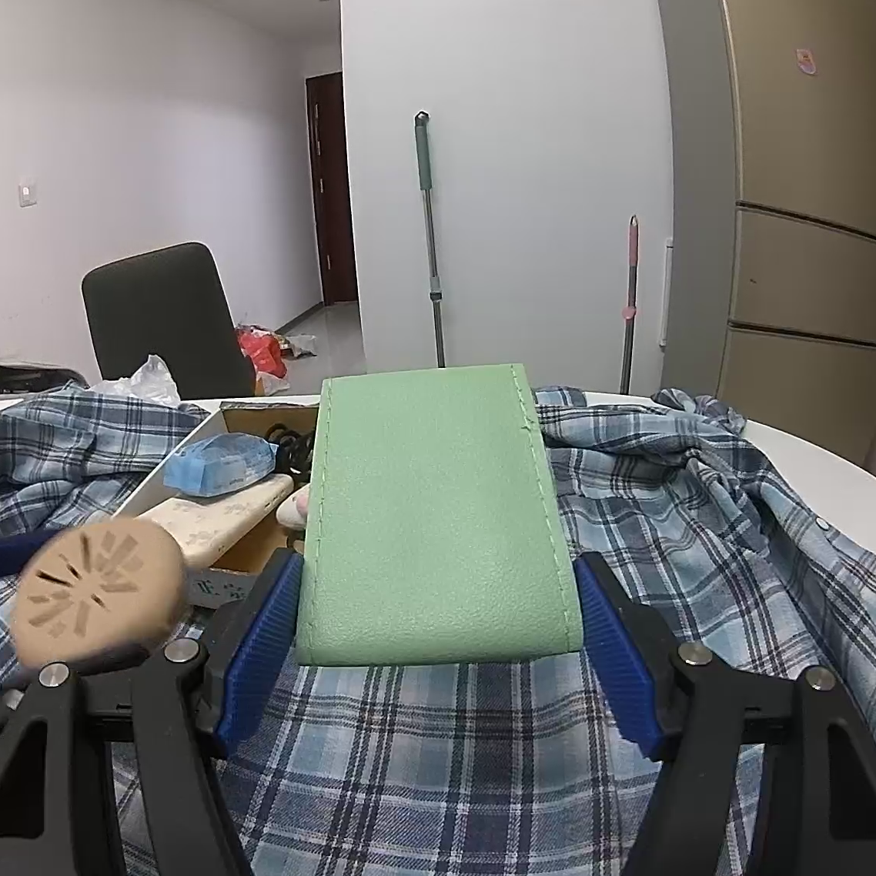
(1) Suppose a fan blew on the box at (x=235, y=415) from the side that faces the centre of the picture. Which way would it get pushed, left or right?
Solution: left
(2) Which way should the gripper drift, left or right, to bump into the fridge at (x=804, y=213)?
Solution: right
